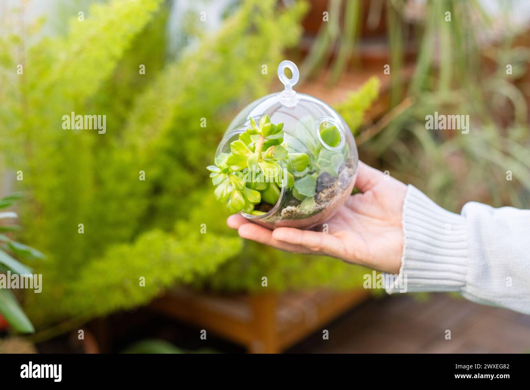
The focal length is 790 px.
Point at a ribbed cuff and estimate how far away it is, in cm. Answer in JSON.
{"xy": [430, 247], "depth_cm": 61.7}
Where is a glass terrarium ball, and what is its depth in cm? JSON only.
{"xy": [286, 160], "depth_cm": 54.1}
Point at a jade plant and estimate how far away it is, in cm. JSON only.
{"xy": [256, 169], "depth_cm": 53.0}
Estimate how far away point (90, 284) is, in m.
0.755
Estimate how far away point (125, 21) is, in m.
0.674
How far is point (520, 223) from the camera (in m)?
0.614
